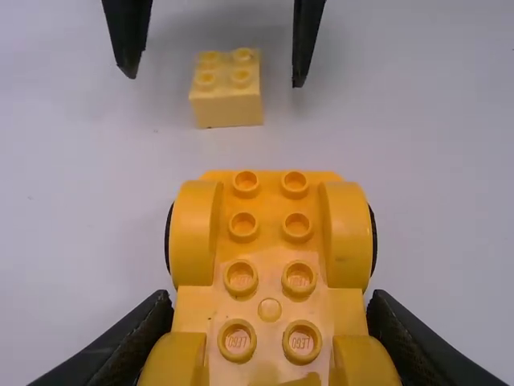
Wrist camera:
In the end effector frame, what up/down move lines me up with the yellow block at x=226, y=100?
Answer: Up: 49 mm.
Find the left/right offset of the yellow block at x=226, y=100 relative to the tips of the gripper.
Answer: Left: 18 mm.
If the end effector travels 100 mm straight along where it's pointed, does it stop short of the yellow block at x=226, y=100? Yes or no?
Answer: No.
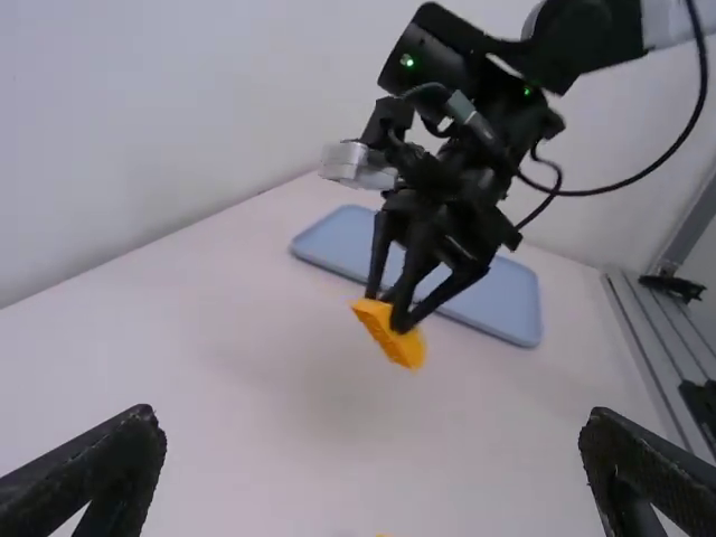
Find the left/right offset of the yellow block relative to the tips of the gripper.
Answer: Right: 26 mm.
If the end effector travels 330 mm straight along where it's pointed, does it stop short of the yellow block? Yes or no?
Answer: No.
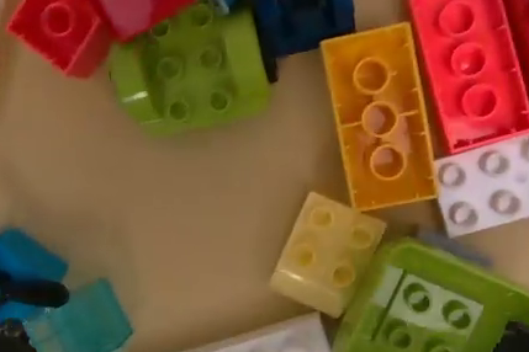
Find the left/right offset of the orange-yellow brick at x=370, y=65 relative to the tips of the gripper.
Answer: Right: 41 mm.
If the end effector travels 200 mm straight along where it's pointed, does it stop short of the black propeller at x=42, y=293? Yes or no?
Answer: No.
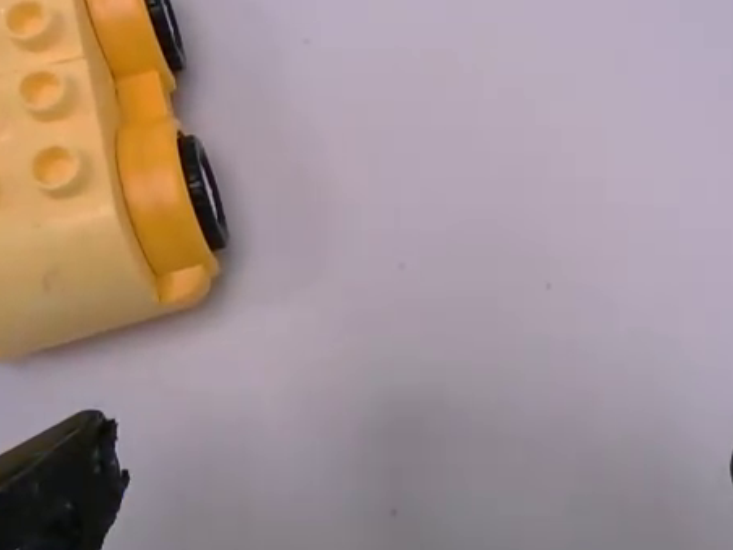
Find the left/right offset of the mounted yellow block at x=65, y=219 relative to the tips of the gripper.
Answer: Left: 64 mm.
If the end effector travels 70 mm straight along where it's pointed, does it stop short of the mounted yellow block? Yes or no?
Answer: No.
